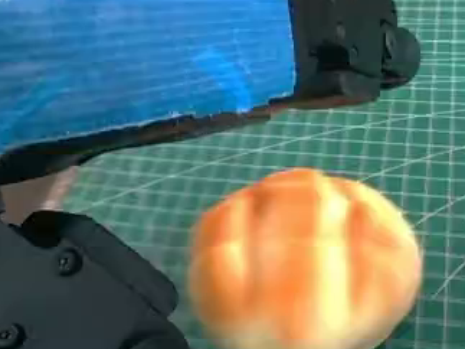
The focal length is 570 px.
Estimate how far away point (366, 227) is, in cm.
18.0
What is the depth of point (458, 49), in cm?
29.5
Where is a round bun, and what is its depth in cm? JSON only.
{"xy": [303, 271], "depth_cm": 16.7}
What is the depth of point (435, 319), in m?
0.202
